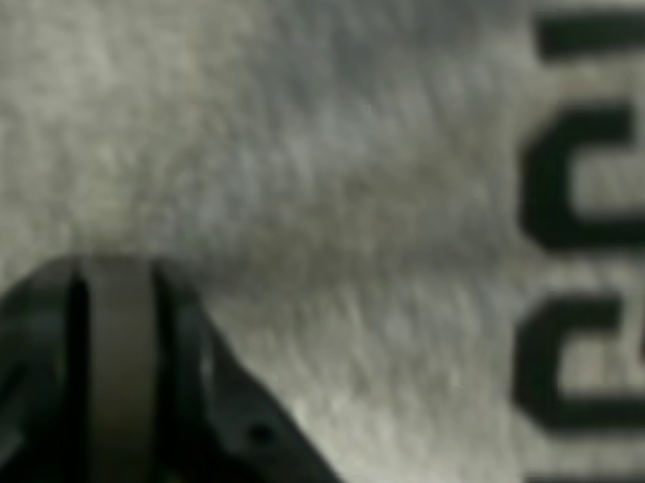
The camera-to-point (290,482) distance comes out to 8 centimetres.
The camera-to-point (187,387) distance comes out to 9 centimetres.
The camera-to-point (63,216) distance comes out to 12 centimetres.
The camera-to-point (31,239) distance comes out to 12 centimetres.
